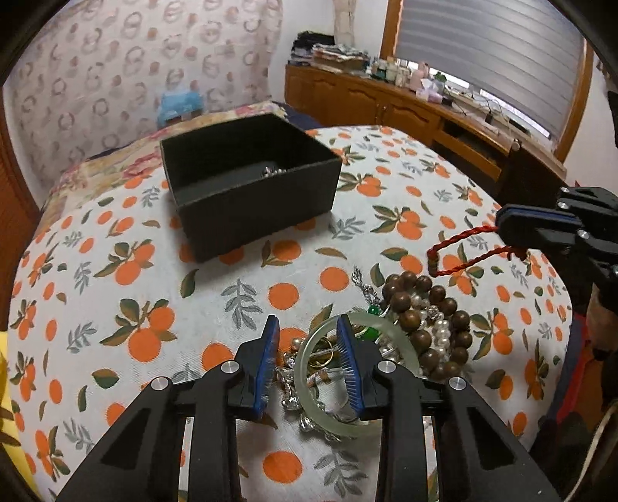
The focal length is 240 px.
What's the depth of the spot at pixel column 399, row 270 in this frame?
About 18.4 centimetres.
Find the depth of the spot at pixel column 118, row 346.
About 11.9 centimetres.
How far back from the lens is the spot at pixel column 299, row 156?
About 21.7 centimetres.
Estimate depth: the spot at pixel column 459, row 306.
About 16.8 centimetres.
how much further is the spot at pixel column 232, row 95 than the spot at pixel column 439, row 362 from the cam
About 143.9 centimetres.
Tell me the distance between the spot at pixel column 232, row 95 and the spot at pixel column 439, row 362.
About 218.6 centimetres.
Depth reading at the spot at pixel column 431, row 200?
About 25.3 centimetres.
